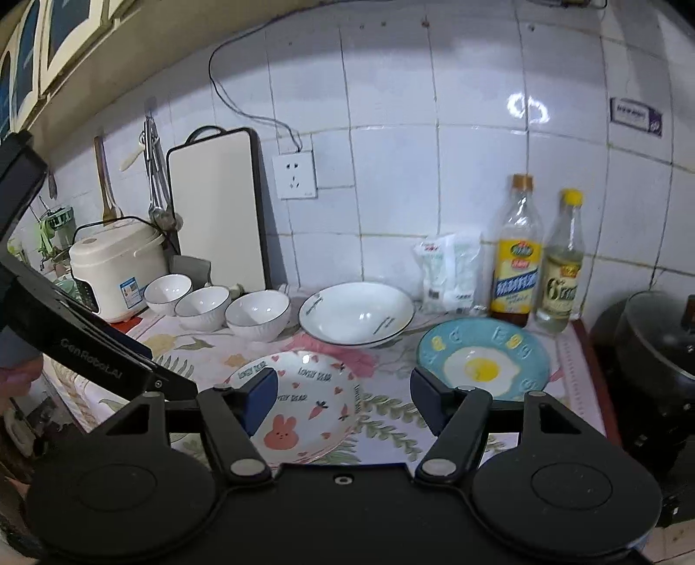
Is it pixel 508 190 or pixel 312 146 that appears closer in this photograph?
pixel 508 190

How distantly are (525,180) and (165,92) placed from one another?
78.4cm

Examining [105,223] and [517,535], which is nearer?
[517,535]

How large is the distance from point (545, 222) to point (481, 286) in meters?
0.166

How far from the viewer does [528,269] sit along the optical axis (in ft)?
1.479

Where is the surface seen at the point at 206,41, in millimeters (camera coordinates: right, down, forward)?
(-276, -526, 454)

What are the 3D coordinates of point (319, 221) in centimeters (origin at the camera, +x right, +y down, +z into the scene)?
(-4.4, -15.5, 61.7)

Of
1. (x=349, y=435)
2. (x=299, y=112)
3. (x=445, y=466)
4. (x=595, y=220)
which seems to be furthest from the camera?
(x=299, y=112)

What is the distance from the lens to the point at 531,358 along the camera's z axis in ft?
1.359

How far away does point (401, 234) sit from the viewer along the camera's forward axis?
1.870ft

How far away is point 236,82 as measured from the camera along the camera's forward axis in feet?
1.679

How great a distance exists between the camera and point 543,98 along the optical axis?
1.166 ft

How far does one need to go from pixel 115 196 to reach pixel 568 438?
1138 millimetres

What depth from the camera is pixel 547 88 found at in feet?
1.125

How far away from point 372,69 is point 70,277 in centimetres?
109.7

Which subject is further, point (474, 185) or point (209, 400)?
point (474, 185)

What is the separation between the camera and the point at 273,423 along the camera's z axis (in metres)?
0.388

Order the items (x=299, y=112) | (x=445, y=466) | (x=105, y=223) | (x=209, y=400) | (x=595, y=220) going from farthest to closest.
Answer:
(x=105, y=223)
(x=299, y=112)
(x=595, y=220)
(x=209, y=400)
(x=445, y=466)

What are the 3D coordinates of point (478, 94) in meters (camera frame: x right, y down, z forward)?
(0.212, -0.322, 0.395)

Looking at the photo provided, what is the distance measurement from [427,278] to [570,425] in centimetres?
50.3

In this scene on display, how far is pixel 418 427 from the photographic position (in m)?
0.364

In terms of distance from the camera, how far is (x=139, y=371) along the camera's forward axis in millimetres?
134

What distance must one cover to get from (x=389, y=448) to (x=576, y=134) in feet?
1.758
